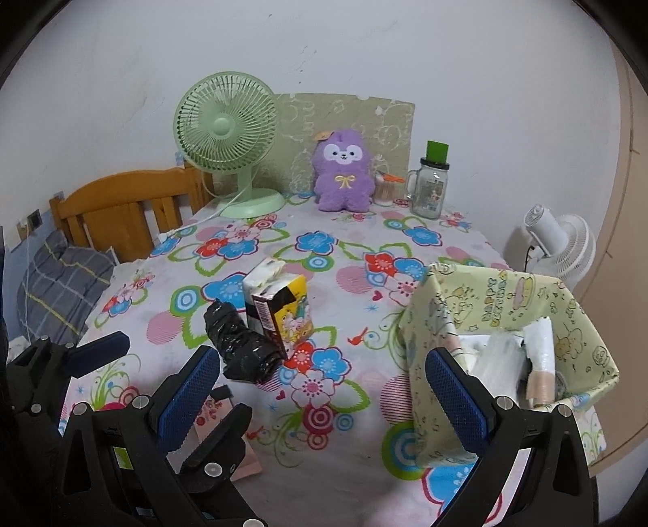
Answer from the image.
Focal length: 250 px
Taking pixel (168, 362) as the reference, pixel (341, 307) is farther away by eighty-one millimetres.
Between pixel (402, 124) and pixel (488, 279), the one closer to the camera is pixel (488, 279).
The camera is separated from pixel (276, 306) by two hundred ten millimetres.
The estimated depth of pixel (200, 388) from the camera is eighty-seven millimetres.
